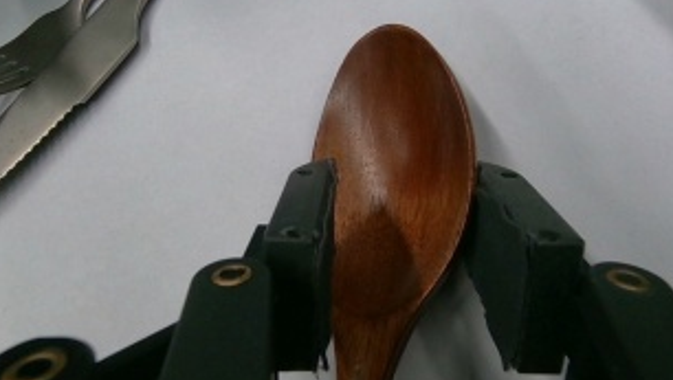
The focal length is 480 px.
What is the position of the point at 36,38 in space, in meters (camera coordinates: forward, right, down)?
(0.157, -0.098, -0.050)

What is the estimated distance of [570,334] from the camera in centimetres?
6.8

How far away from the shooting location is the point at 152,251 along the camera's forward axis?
125 mm

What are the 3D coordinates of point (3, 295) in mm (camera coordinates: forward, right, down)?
(128, -86, 27)

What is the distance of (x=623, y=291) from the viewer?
0.062 metres

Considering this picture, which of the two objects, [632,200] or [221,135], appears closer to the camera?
[632,200]

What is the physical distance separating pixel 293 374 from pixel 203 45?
100mm

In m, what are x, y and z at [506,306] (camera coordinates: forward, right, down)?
(0.073, 0.026, 0.018)

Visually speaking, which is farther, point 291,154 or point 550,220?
point 291,154

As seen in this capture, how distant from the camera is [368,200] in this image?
0.093 metres

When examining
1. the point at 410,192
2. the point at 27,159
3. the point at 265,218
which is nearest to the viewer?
the point at 410,192

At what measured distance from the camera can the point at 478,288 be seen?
8.4 centimetres

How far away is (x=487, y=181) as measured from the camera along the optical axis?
85 millimetres

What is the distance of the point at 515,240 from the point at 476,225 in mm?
15

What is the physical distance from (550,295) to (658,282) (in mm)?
14

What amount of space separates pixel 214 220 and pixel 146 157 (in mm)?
30

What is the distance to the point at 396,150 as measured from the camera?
93 millimetres

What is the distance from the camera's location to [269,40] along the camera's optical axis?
14.3cm

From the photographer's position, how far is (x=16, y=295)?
0.418 feet

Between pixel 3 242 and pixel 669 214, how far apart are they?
0.552ft

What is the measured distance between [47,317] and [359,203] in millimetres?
88

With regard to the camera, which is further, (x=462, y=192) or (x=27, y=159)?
(x=27, y=159)

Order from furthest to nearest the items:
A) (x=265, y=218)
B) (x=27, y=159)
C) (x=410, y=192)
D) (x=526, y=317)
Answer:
(x=27, y=159), (x=265, y=218), (x=410, y=192), (x=526, y=317)
